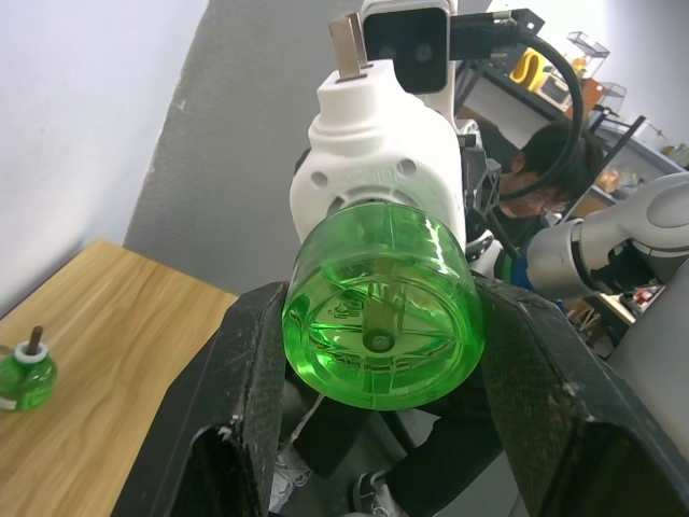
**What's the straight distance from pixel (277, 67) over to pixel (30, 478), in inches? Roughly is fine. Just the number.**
23

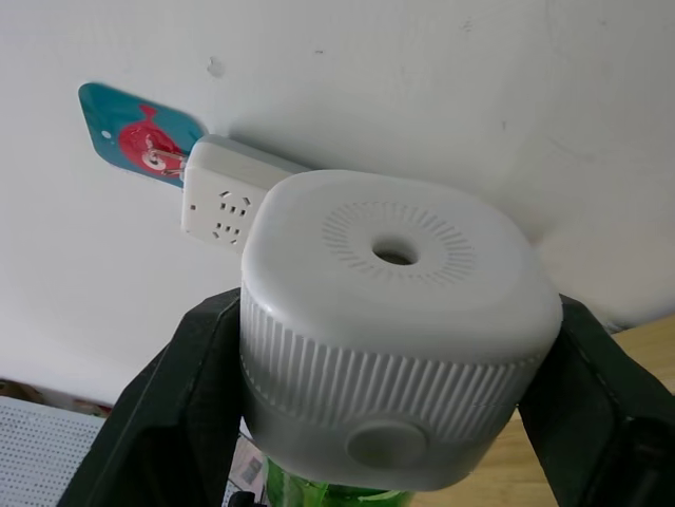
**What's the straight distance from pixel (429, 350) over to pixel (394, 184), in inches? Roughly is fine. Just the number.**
2

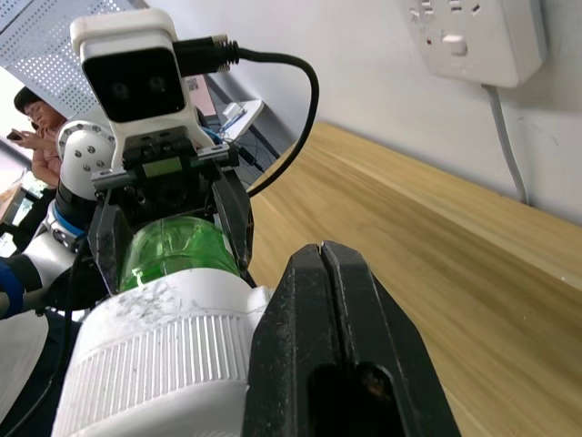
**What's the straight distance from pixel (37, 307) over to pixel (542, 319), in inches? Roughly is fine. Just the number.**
17

